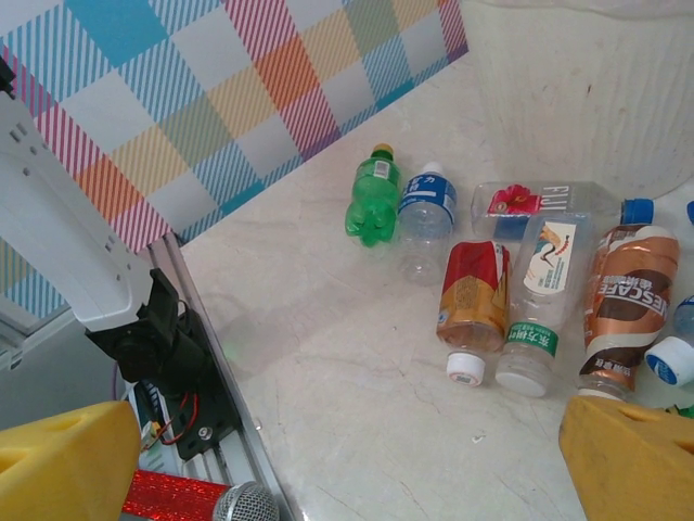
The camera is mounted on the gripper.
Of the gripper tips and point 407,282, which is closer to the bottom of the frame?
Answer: the gripper tips
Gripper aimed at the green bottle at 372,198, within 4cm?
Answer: no
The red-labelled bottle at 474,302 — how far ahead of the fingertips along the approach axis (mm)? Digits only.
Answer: 248
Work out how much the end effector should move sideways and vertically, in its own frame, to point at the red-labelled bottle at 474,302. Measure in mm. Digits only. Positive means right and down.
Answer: +112, +122
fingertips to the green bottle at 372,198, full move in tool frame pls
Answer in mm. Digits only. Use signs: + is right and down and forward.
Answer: +33, +84, +422
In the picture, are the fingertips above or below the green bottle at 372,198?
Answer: below
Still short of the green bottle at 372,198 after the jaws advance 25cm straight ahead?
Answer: yes
